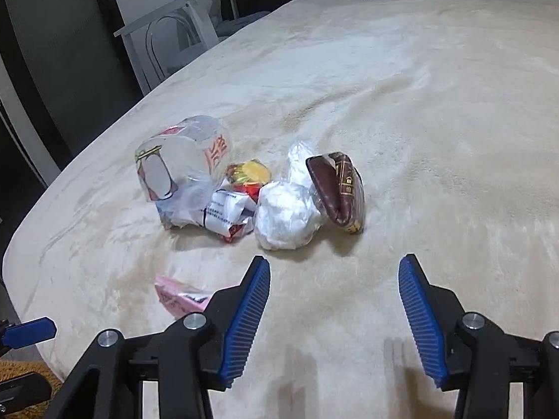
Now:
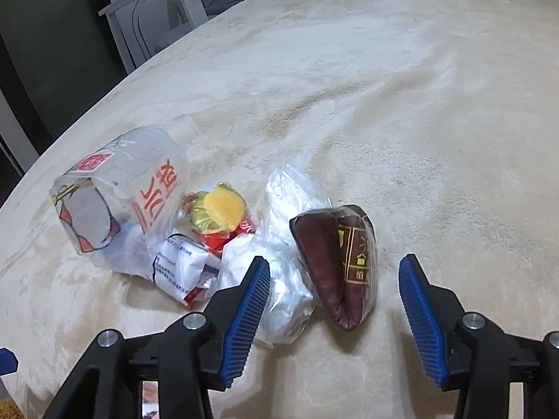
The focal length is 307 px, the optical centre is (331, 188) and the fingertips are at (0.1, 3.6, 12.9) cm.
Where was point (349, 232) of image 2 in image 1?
[341, 164]
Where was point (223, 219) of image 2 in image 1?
[257, 178]
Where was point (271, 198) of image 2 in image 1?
[291, 161]
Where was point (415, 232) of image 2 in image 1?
[392, 183]
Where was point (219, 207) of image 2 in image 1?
[253, 171]
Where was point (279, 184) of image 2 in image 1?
[296, 152]
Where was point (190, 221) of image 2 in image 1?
[233, 181]
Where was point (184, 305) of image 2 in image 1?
[227, 237]
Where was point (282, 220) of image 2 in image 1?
[299, 171]
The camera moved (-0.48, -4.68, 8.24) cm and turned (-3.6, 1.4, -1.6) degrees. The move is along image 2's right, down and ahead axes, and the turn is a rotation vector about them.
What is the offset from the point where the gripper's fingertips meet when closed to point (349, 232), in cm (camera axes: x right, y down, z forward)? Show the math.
In image 1: (341, 164)
Lens distortion: small
Without the rotation = (341, 164) rotated by (3.6, -1.4, 1.6) degrees = (334, 145)
Disparity in y = 145 - 232 = -87 px
Pixels from centre = 145 - 188 = -43 px
Depth = (focal length · move down - pixels from centre · move ahead) / disparity = (307 · (-4.68) - (-43) · 8.24) / (-87) = (-1436.76 - (-354.32)) / (-87) = -1082.44 / (-87) = 12.4 cm
Right of the camera = (x - centre x) · depth / focal length = (349 - 331) · 12.4 / 307 = 0.7 cm
Down from the camera = (y - centre y) · depth / focal length = (232 - 188) · 12.4 / 307 = 1.8 cm
From the fingertips = (right, down, depth) - fingertips = (0.7, 1.8, 12.4) - (0.1, 3.6, 12.9) = (0.6, -1.8, -0.5) cm
Between the fingers? no
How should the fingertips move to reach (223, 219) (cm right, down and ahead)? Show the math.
In image 1: (257, 178)
Lens distortion: small
Without the rotation = (257, 178) rotated by (3.6, -1.4, 1.6) degrees = (249, 156)
Disparity in y = 156 - 219 = -63 px
Pixels from centre = 156 - 188 = -32 px
Depth = (focal length · move down - pixels from centre · move ahead) / disparity = (307 · (-4.68) - (-32) · 8.24) / (-63) = (-1436.76 - (-263.68)) / (-63) = -1173.08 / (-63) = 18.6 cm
Right of the camera ≈ -6.9 cm
Down from the camera ≈ 2.0 cm
From the fingertips = (right, down, depth) - fingertips = (-6.9, 2.0, 18.6) - (0.1, 3.6, 12.9) = (-7.0, -1.6, 5.7) cm
Between the fingers? no
